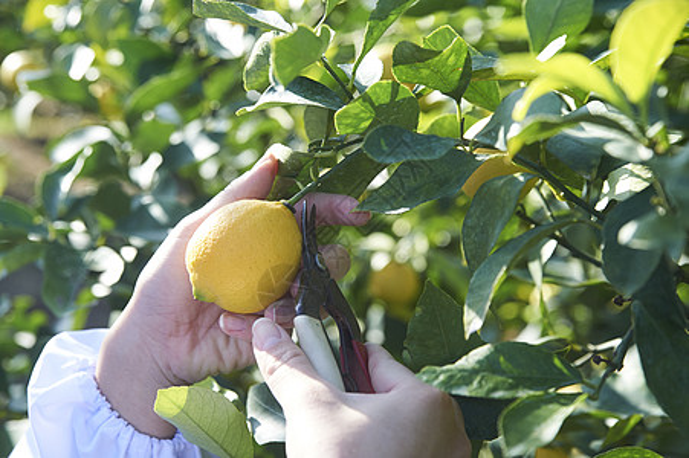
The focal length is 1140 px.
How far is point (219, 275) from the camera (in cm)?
73.2
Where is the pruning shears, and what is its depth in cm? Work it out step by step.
Pixel: (336, 309)
Endpoints: (304, 202), (350, 391)
Size in the image = sqrt((350 - 304)**2 + (391 - 202)**2) = 195 px
True size ~ 13.0 cm
Depth = focal length * true size / size in the image = 1140 * 13.0 / 195 = 76.0 cm
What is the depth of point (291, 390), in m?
0.70
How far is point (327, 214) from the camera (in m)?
0.80
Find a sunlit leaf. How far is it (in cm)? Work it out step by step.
Pixel: (503, 371)
Endpoints: (419, 376), (576, 370)
Size in the image = sqrt((576 - 419)**2 + (376 - 370)**2) = 157 px
True size ~ 8.7 cm
Depth = focal length * true size / size in the image = 1140 * 8.7 / 157 = 63.2 cm
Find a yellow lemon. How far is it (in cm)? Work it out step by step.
Pixel: (245, 255)
Endpoints: (194, 296), (292, 214)
Size in the image = sqrt((292 - 194)**2 + (296 - 214)**2) = 128 px
True size ~ 8.3 cm
Depth = focal length * true size / size in the image = 1140 * 8.3 / 128 = 73.9 cm
